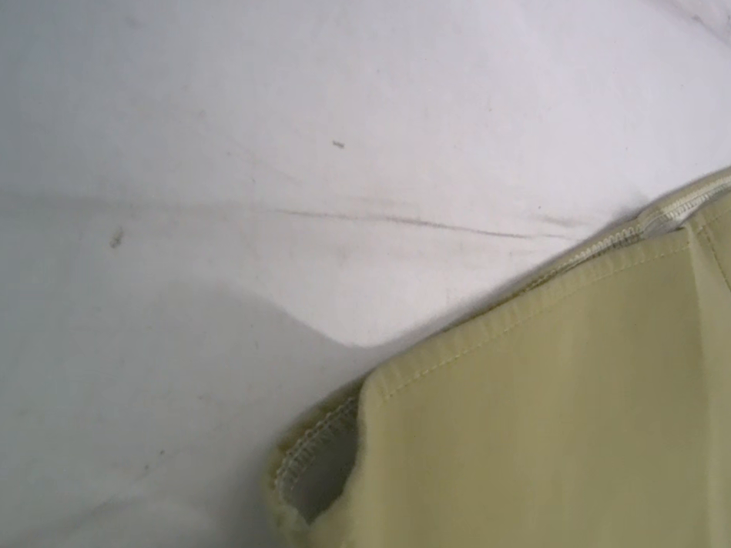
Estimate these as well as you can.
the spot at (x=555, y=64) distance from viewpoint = 0.164 metres
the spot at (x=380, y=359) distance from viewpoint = 0.117 metres
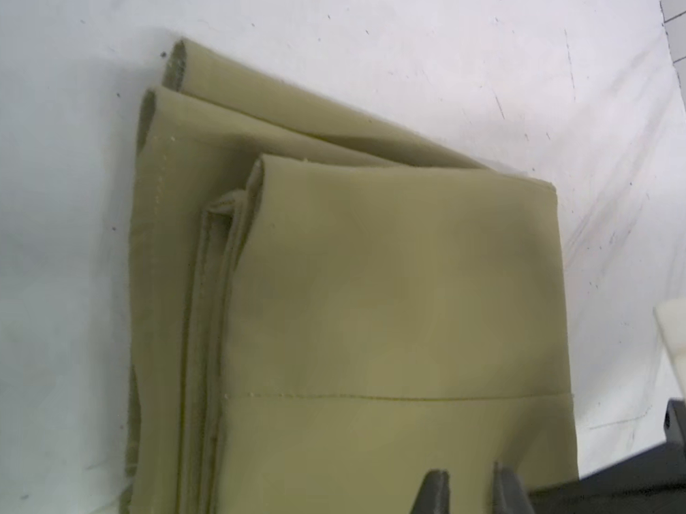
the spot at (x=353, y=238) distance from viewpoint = 0.162 metres
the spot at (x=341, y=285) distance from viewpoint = 0.162 metres
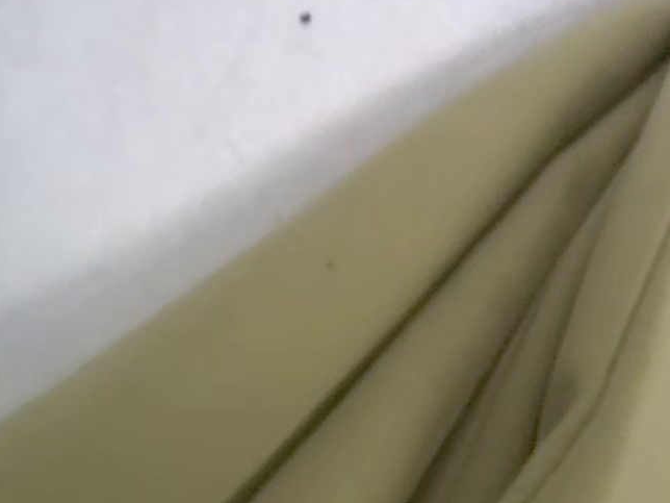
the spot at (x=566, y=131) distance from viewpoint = 0.121 metres
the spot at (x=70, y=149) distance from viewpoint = 0.081 metres
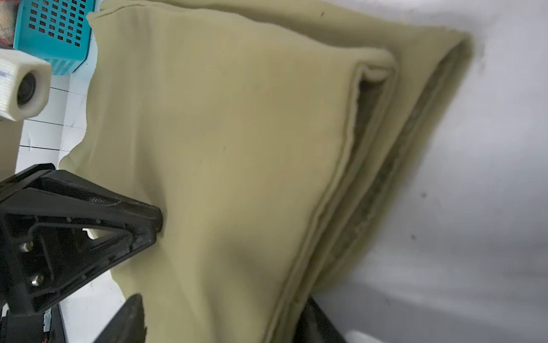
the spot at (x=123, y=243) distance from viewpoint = 0.160 metres
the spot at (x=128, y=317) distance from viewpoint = 0.077 metres
